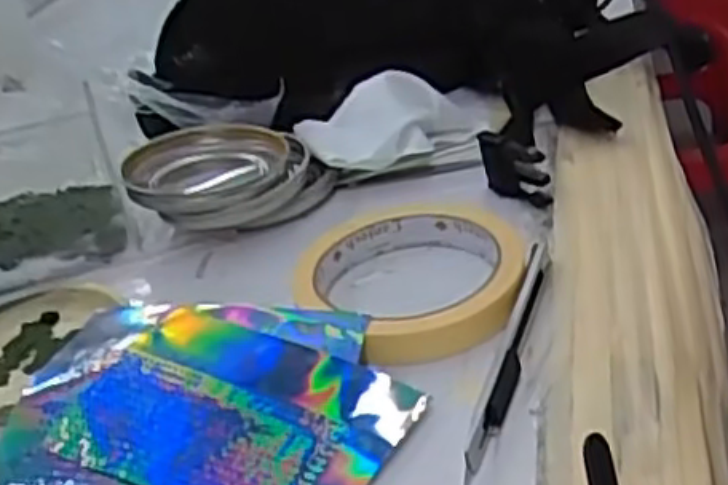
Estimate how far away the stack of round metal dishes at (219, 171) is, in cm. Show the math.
Opposite edges: (123, 185), (315, 160)
Actual size ≈ 9.6 cm
Apparent size = √((315 − 123)² + (185 − 160)²) = 194 px
Focal length ≈ 1000 px
Distance = focal length × actual size / apparent size = 1000 × 9.6 / 194 = 49.5 cm
